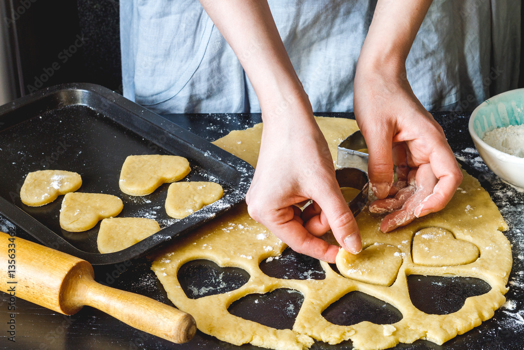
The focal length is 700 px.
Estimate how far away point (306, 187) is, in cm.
47.6
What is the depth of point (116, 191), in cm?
58.9
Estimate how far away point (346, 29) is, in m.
0.669
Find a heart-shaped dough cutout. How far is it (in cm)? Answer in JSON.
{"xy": [151, 172], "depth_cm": 59.0}
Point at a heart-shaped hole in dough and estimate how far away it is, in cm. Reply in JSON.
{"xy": [443, 292], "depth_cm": 50.1}
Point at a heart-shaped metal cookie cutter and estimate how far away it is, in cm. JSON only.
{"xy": [353, 169], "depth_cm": 54.1}
